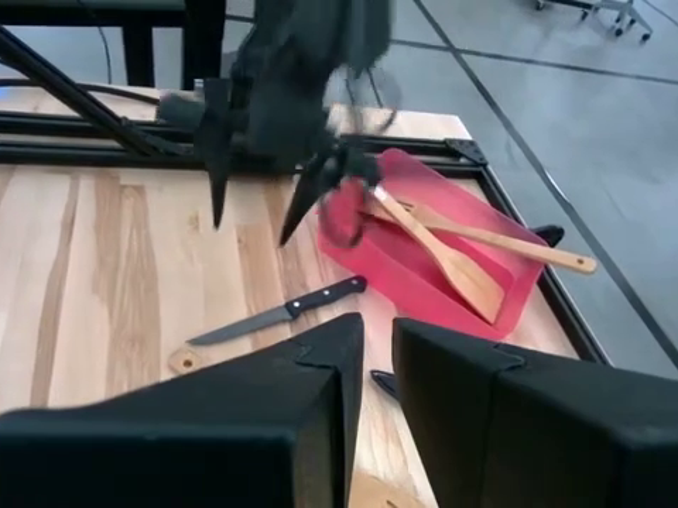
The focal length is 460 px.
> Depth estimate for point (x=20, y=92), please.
62 cm
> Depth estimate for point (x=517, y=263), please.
60 cm
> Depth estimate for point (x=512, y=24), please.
388 cm
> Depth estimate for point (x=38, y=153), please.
55 cm
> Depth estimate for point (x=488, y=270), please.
61 cm
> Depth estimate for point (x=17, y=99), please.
60 cm
